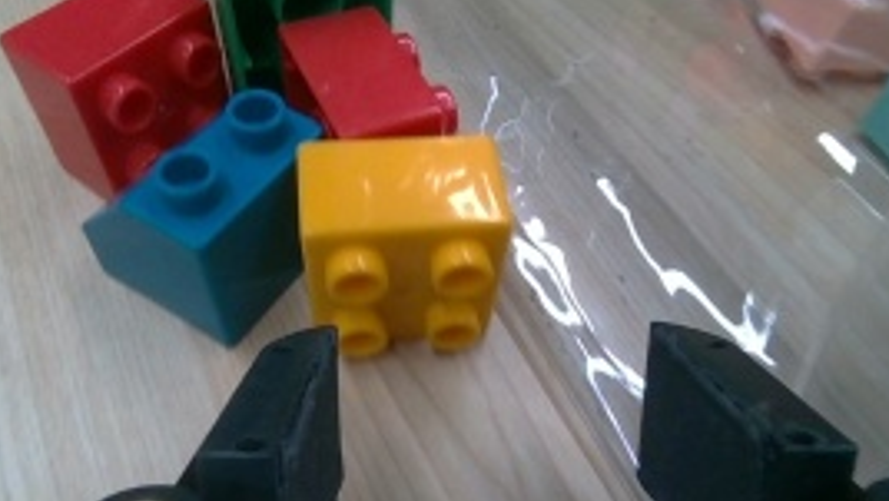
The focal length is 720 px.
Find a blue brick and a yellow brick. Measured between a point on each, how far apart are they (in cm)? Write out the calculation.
Blue brick: at (204, 230), depth ≈ 10.8 cm
Yellow brick: at (403, 237), depth ≈ 10.7 cm
Offset in the image plane ≈ 3.0 cm
Depth offset = 10.8 − 10.7 = 0.1 cm
Distance = √(offset in the image plane² + depth offset²) = √(3.0² + 0.1²) = 3.0 cm
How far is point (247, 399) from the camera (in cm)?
7.6
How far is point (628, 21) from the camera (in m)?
0.187
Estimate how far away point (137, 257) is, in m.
0.120
